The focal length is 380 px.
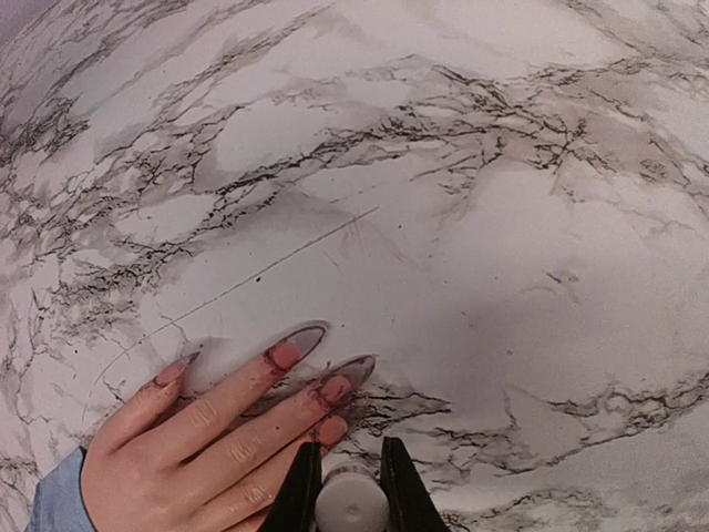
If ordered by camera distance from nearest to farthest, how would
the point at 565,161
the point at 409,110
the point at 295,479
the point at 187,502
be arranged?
the point at 295,479
the point at 187,502
the point at 565,161
the point at 409,110

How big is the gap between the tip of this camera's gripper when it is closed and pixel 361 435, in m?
0.051

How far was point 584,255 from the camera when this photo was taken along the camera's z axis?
134 millimetres

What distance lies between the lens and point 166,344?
17.5 centimetres

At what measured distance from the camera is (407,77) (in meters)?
0.173

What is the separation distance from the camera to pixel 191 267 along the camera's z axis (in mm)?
180

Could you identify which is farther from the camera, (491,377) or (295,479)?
(491,377)

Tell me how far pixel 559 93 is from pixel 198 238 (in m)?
0.191

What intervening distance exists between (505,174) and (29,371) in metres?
0.326

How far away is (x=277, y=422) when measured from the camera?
136 mm

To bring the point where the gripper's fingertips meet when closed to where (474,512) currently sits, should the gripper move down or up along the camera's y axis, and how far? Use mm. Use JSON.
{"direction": "down", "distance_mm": 46}

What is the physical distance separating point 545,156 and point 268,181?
0.128 m

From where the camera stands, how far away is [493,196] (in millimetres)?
149

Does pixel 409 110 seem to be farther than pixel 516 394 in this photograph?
Yes

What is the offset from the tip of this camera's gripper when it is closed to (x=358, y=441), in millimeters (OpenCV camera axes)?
(4, 20, 48)

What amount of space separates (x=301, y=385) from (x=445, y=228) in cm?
8.7

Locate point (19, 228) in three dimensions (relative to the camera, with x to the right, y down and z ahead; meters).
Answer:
(-0.280, -0.029, 0.244)

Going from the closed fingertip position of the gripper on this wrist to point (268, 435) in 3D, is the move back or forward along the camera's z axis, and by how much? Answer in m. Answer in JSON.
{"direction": "forward", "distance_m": 0.040}

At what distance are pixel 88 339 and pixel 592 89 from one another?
0.308 meters

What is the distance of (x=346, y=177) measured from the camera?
0.168 meters

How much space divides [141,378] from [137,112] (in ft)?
0.574

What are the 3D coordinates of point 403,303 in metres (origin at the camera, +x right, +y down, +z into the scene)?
(0.023, 0.016, 0.150)

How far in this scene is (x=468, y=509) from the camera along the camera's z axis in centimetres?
12.4

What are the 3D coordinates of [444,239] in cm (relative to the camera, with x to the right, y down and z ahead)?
(4.0, -0.9, 15.1)

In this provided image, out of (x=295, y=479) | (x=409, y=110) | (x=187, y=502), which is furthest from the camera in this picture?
(x=409, y=110)

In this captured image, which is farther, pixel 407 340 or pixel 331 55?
pixel 331 55

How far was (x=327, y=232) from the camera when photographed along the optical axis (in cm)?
16.5
